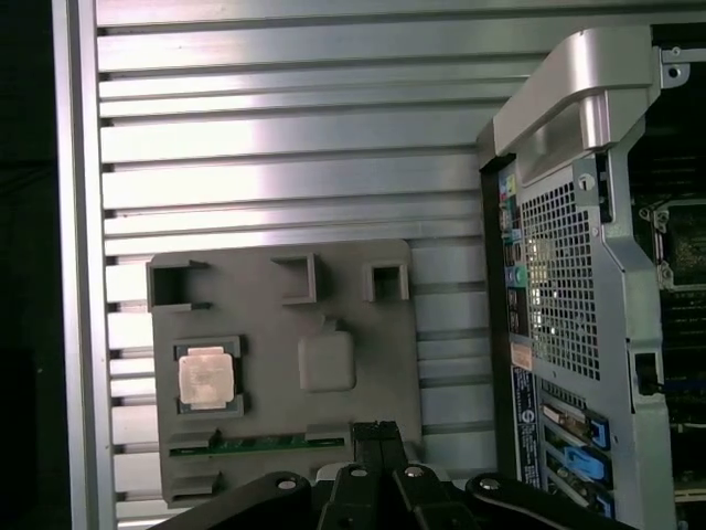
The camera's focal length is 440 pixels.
What's the camera's distance to the cpu seen at (206, 377)? In millimeters, please. Answer in JSON.

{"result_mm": 347}

What's the as-the-crow-flies distance from the green-edged memory stick seen at (266, 445) to point (468, 303)? In millimeters, please. Answer in JSON.

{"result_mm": 202}

What is the depth value of the green-edged memory stick seen at (266, 445)? In millimeters, please. Answer in JSON.

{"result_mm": 345}

Report the depth value at point (104, 231). In millimeters, please. Answer in JSON.

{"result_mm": 375}

How far away from the viewer does point (122, 150) sit? In millimeters, please. Answer in JSON.

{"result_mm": 374}

Point (468, 303) — depth? In millimeters, please. Answer in JSON.

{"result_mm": 374}

